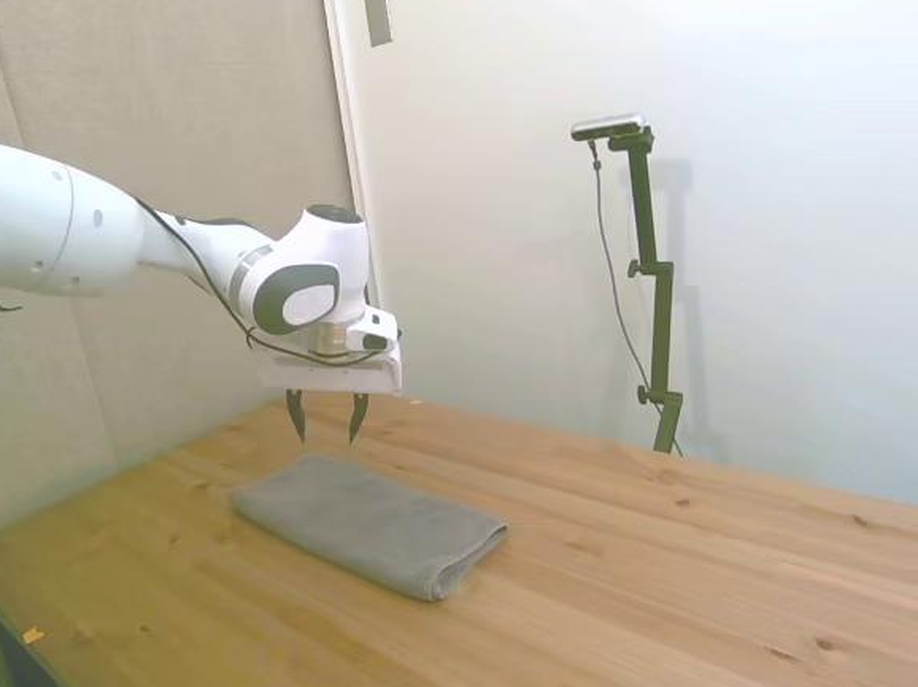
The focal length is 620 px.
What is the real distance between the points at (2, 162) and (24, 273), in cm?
8.1
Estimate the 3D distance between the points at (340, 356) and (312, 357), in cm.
4.2
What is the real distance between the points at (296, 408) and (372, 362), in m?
0.13
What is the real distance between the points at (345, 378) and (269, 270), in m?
0.22
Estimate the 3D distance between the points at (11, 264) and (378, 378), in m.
0.46
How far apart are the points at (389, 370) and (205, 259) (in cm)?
26.8
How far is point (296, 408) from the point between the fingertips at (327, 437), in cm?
7.2
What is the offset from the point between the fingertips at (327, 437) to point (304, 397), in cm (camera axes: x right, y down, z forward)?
-2.6, -6.4, -4.9
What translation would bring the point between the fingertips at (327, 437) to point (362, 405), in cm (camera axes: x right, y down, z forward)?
5.3, -5.2, -4.2
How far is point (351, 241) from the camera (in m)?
0.71
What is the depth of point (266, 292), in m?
0.65
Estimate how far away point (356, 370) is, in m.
0.81
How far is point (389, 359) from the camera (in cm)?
79.6
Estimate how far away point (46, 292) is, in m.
0.50
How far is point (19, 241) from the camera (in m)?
0.45
